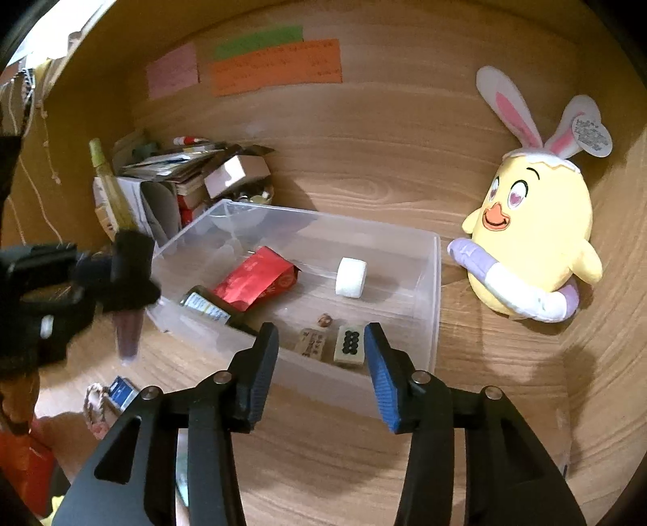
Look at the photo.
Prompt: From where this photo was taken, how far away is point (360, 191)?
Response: 34.4 cm

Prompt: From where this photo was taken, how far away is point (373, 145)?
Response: 29.5 cm

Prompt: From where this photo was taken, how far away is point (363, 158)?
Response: 31.1 cm

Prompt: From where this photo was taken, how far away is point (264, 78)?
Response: 27.2 cm

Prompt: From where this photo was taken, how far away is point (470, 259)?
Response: 19.7 cm

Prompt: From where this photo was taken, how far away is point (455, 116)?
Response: 22.9 cm

